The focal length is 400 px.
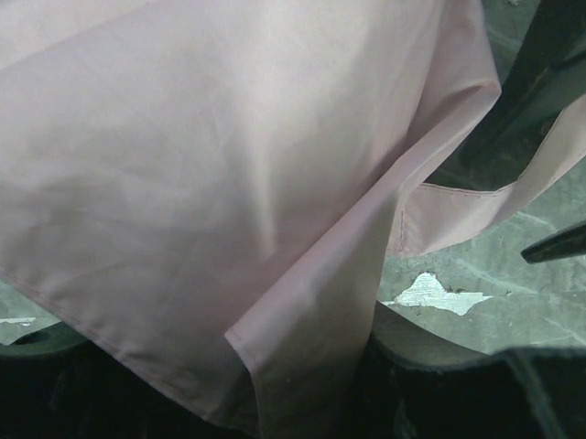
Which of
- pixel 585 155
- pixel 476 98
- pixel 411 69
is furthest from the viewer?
pixel 585 155

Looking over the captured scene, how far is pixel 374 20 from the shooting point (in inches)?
2.75

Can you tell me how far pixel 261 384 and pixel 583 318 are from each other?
169 millimetres

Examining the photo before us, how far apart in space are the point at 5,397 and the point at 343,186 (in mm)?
63

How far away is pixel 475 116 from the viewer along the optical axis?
10.3cm

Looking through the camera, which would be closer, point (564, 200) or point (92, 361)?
point (92, 361)

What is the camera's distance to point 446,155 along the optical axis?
0.10m

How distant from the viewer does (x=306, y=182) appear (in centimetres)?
7.3

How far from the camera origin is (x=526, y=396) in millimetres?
42

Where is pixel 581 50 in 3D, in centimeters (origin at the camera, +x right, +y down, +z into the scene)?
(6.4, -3.8, 9.2)

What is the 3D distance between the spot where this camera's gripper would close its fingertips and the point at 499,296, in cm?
10.4

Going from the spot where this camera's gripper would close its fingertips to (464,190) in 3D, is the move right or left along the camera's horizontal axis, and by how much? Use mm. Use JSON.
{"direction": "right", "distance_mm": 71}

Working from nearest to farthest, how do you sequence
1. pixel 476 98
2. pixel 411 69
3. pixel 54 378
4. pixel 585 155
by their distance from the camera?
pixel 54 378
pixel 411 69
pixel 476 98
pixel 585 155

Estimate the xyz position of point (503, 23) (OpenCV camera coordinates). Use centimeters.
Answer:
(7.2, -6.7, 13.9)

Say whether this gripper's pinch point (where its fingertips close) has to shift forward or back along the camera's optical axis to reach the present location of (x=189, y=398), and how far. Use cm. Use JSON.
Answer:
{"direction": "back", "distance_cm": 7.4}

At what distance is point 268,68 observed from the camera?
6.7cm

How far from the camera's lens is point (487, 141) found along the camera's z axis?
4.82 inches

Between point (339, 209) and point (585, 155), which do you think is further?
point (585, 155)

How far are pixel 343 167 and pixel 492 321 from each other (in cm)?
13.3

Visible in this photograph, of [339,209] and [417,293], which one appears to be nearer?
[339,209]

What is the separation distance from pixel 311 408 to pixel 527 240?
4.87 inches

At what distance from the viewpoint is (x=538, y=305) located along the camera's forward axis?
0.566 ft

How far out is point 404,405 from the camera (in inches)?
2.69

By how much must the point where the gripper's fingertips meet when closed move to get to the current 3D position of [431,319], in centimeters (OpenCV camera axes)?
(7.3, 2.4, 2.0)

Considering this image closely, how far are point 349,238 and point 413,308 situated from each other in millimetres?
106

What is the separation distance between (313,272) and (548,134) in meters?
0.12

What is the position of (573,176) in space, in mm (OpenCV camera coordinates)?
(108, -16, 158)
